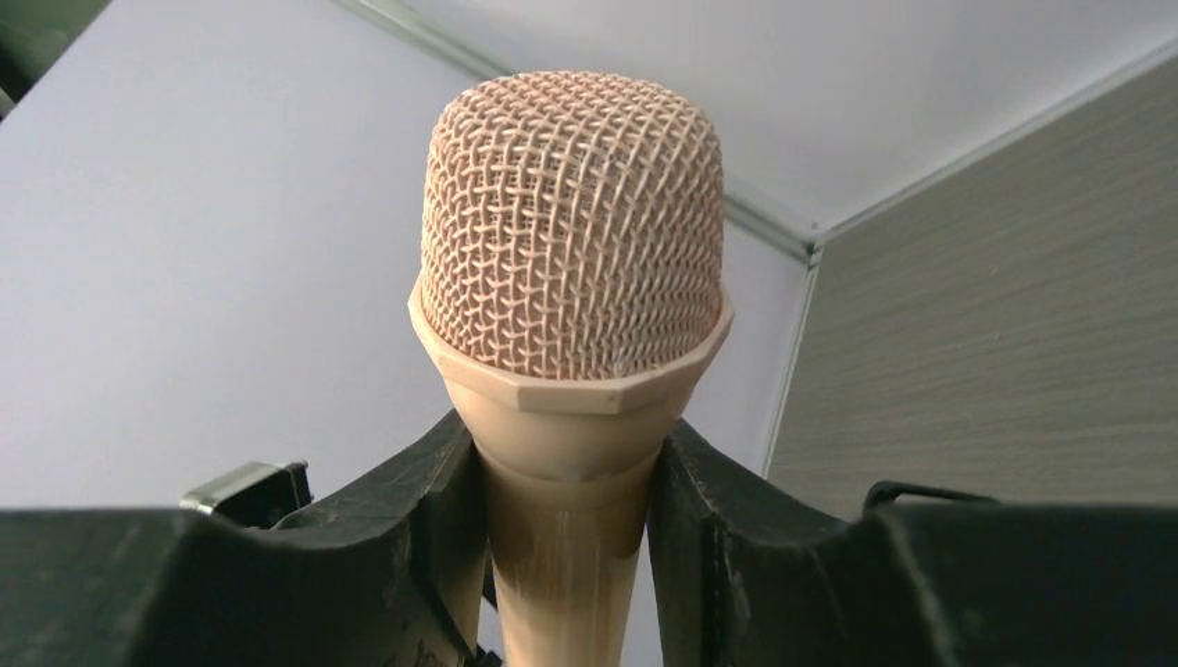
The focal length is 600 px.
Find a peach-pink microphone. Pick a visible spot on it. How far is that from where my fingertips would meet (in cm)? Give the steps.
Where the fingertips would meet: at (569, 414), depth ≈ 14.9 cm
Peach-pink microphone: at (570, 309), depth ≈ 8.0 cm
Ahead = object depth - fingertip depth = 8.0 - 14.9 = -6.9 cm
Right of the fingertips ≈ 0.1 cm
Down from the fingertips ≈ -2.2 cm
Total distance = √(ahead² + right² + down²) = √((-6.9)² + 0.1² + (-2.2)²) = 7.2 cm
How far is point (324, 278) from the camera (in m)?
0.696
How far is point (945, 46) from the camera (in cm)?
58.1
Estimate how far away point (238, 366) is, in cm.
64.7
